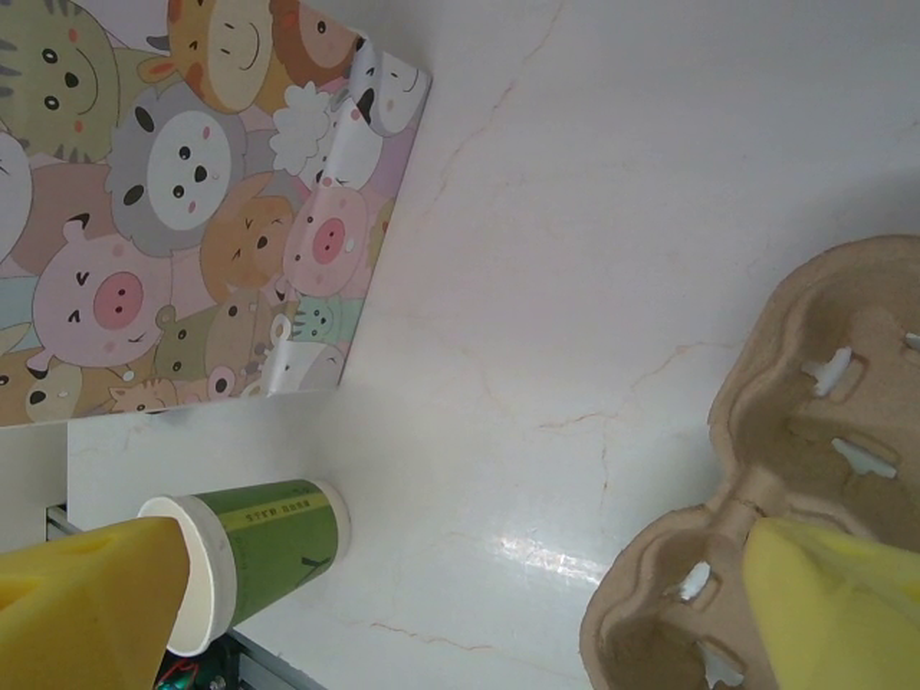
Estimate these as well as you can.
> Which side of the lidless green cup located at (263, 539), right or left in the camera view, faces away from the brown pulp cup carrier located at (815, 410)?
left
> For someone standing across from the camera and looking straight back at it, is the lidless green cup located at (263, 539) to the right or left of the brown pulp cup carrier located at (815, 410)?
right
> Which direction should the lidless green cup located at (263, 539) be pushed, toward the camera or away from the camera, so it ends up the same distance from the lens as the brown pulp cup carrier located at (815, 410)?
toward the camera
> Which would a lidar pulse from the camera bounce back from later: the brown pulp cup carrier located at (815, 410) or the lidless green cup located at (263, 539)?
the lidless green cup
